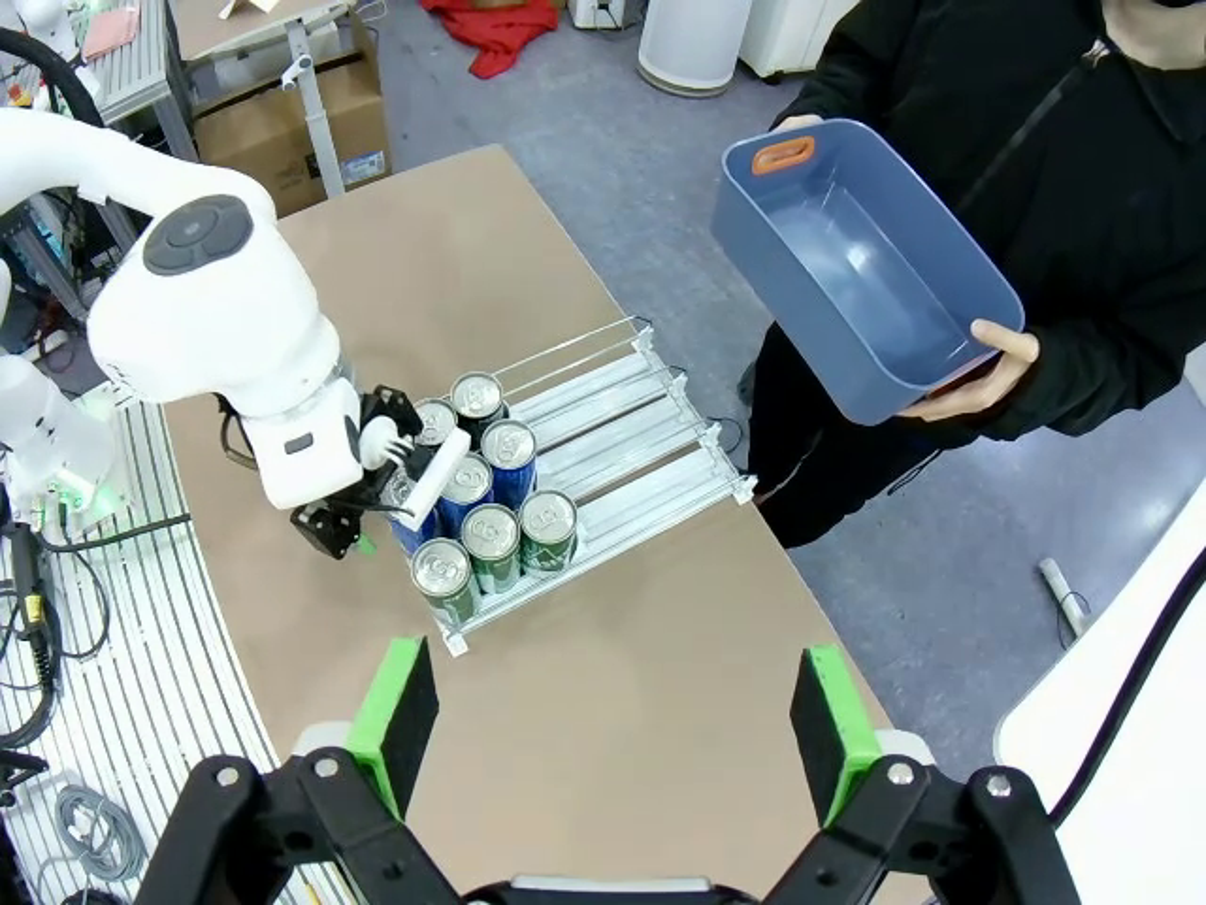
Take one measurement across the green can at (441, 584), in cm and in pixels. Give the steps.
Physical size ~ 4.5 cm
Edge pixels: (425, 595), (470, 567)
Size in pixels = sqrt((470 - 425)**2 + (595 - 567)**2) = 53 px
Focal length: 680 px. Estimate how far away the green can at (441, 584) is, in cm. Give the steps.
Depth = focal length * physical size / size in pixels = 680 * 4.5 / 53 = 57.7 cm
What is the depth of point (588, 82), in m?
2.362
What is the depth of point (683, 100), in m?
2.363
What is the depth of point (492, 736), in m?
0.642
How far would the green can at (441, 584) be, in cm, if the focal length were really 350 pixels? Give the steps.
Depth = focal length * physical size / size in pixels = 350 * 4.5 / 53 = 29.7 cm
